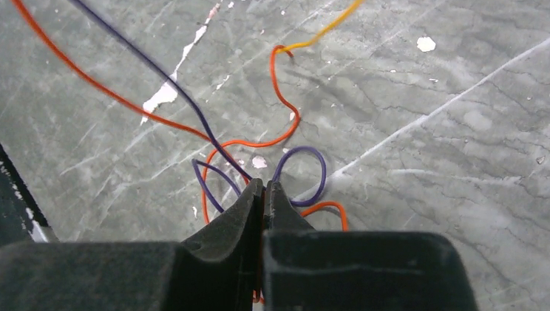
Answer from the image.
**depth of the spot at pixel [395, 7]
(in centimeters) Return JSON.**
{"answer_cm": 14.7}

**Distance between the spot at pixel [455, 164] and the spot at pixel [274, 78] please
(in centimeters) Return JSON.**
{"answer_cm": 9.4}

**Looking at this photo, is the spot at pixel [77, 126] or the spot at pixel [399, 15] farther from where the picture was taken? Return JSON.**
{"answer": "spot at pixel [77, 126]"}

